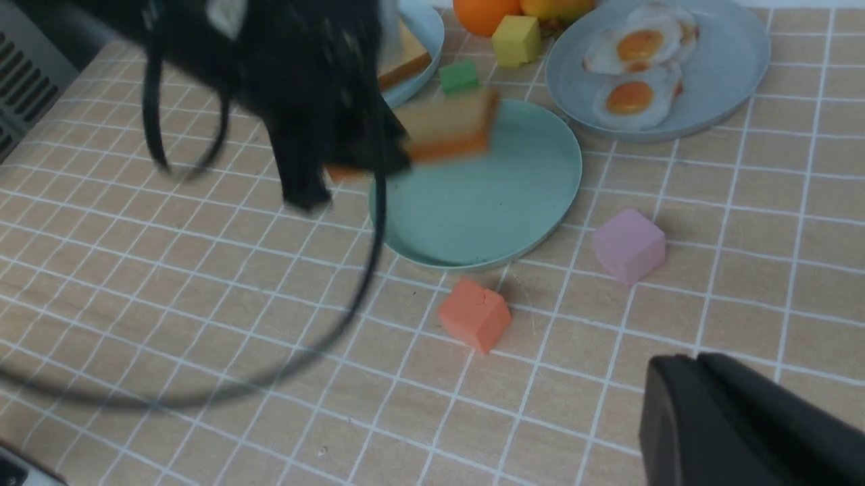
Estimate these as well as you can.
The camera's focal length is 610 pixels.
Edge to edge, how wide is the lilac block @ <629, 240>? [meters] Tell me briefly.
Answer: A gripper closing on the lilac block @ <629, 240> needs an opening of about 0.046 m.
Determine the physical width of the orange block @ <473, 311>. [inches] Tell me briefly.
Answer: To grasp the orange block @ <473, 311>, the gripper must open about 1.9 in.
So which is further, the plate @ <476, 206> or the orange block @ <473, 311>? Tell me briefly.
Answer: Depth comparison of the plate @ <476, 206> and the orange block @ <473, 311>: the farther is the plate.
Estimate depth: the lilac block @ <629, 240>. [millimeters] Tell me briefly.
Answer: The lilac block @ <629, 240> is at a depth of 424 mm.
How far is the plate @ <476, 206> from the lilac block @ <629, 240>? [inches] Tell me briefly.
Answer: The Euclidean distance from the plate @ <476, 206> to the lilac block @ <629, 240> measures 5.7 in.
